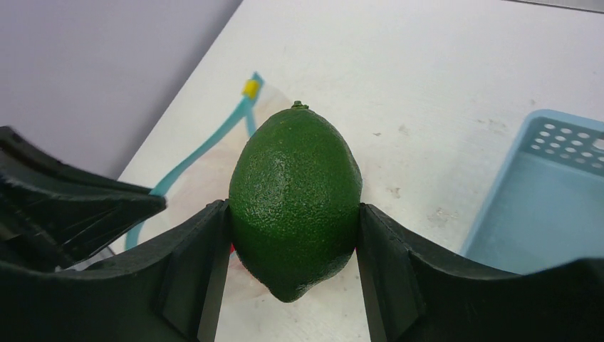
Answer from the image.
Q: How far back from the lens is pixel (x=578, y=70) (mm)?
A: 399 millimetres
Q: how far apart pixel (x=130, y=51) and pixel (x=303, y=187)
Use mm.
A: 631 millimetres
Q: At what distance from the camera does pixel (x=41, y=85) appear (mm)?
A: 512 millimetres
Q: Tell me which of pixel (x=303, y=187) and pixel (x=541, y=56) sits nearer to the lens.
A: pixel (x=303, y=187)
